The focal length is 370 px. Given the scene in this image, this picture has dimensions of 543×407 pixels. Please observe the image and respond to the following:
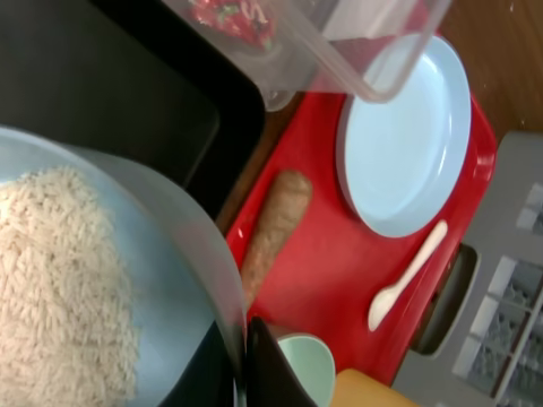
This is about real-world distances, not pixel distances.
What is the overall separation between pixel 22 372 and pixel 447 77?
15.71 inches

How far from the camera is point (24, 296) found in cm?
9.9

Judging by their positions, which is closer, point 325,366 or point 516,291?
point 325,366

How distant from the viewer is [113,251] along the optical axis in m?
0.108

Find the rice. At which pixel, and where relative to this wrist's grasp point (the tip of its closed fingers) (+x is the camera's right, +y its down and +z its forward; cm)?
(15,282), offset (-6.4, -1.2, 0.3)

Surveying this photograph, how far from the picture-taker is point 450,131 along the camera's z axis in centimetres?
39.2

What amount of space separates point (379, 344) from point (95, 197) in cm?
39.8

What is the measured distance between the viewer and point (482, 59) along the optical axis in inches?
16.84

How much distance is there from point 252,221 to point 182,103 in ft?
0.328

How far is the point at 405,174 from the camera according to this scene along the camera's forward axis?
37.6 centimetres

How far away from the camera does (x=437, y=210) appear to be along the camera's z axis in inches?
15.55

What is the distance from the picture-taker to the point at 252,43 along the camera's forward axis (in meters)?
0.206

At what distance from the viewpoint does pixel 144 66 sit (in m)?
0.211

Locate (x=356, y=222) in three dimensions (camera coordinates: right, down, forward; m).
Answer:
(0.080, 0.018, 0.355)

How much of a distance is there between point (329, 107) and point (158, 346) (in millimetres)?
240

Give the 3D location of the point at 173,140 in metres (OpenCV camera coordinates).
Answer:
(-0.063, -0.040, 0.231)

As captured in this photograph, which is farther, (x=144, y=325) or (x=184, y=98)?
(x=184, y=98)

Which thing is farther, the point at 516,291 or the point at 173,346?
the point at 516,291
